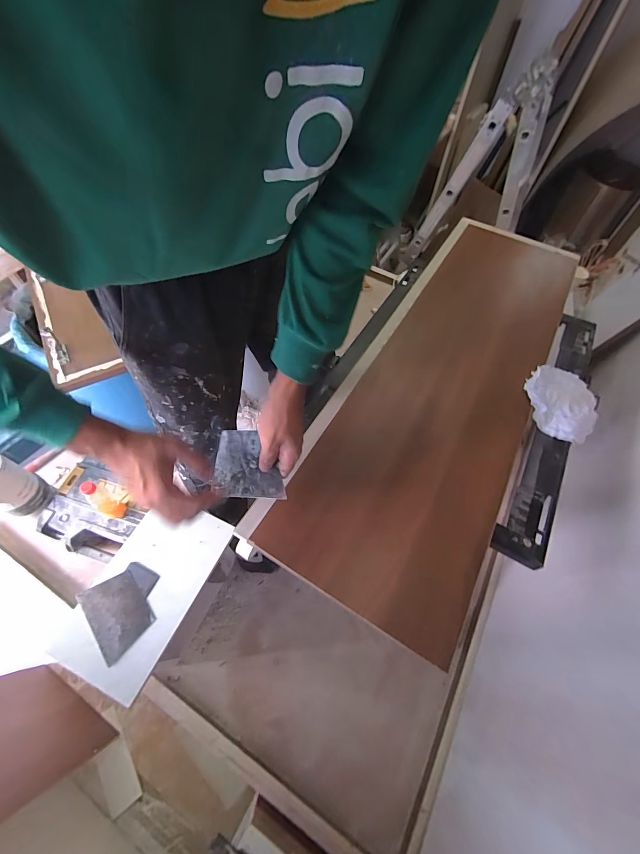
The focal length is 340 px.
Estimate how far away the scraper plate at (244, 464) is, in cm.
48.5
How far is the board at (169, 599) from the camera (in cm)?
68.7
